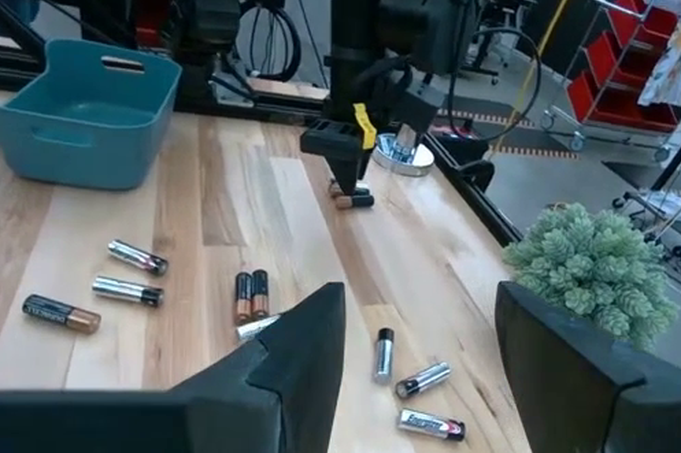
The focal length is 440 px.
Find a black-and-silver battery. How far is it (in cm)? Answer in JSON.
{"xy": [432, 375], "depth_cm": 35.5}
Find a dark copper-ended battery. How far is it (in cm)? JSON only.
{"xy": [243, 278], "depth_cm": 38.2}
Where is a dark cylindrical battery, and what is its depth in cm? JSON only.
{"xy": [82, 320], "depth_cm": 30.7}
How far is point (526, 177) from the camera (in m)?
3.125
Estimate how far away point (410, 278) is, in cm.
46.6
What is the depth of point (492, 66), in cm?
517.6
